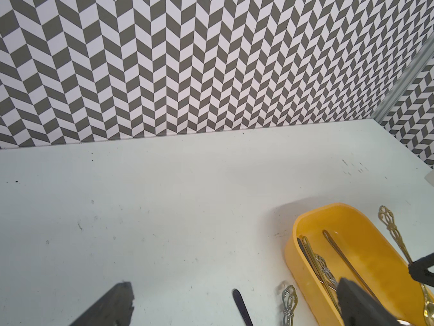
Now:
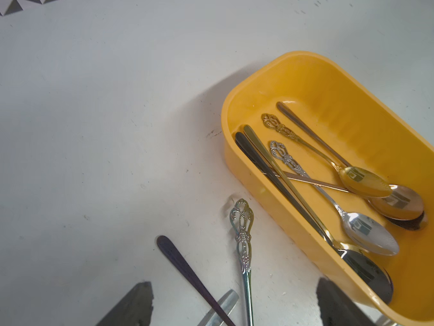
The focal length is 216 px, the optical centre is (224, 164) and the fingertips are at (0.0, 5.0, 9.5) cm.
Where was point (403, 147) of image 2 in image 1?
[414, 291]
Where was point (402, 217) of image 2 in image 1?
out of view
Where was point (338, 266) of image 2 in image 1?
out of view
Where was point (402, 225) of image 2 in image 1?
out of view
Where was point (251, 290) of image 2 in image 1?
out of view
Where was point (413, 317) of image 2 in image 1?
out of view
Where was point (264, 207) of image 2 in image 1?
[306, 298]
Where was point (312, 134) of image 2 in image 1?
[346, 260]
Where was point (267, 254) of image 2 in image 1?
out of view
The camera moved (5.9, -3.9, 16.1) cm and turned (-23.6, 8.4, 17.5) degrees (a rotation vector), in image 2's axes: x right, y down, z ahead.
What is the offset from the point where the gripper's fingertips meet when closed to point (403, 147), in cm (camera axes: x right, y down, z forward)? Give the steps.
In image 1: (414, 291)
Lens distortion: small
Without the rotation = (414, 291) rotated by (23.6, -8.4, -17.5) degrees = (363, 139)
Parallax in x = 363 − 403 = -40 px
Pixels from centre = 363 − 224 = 139 px
Depth = (focal length × move right − pixels from centre × move ahead) / parallax = (216 × 5.9 − 139 × 16.1) / (-40) = (1274.4 − 2237.9) / (-40) = -963.5 / (-40) = 24.1 cm
Right of the camera ≈ 19.8 cm
Down from the camera ≈ -2.0 cm
Offset = (right, down, depth) − fingertips = (19.8, -2.0, 24.1) − (0.0, 5.0, 9.5) = (19.8, -7.0, 14.6) cm
Between the fingers? no
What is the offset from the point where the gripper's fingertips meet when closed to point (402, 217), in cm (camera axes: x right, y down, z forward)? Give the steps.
In image 1: out of view, so can't triangulate
Depth ≈ 23.5 cm
Right of the camera ≈ 19.2 cm
Down from the camera ≈ 5.3 cm
Offset = (right, down, depth) − fingertips = (19.2, 5.3, 23.5) − (0.0, 5.0, 9.5) = (19.2, 0.3, 14.0) cm
Between the fingers? no
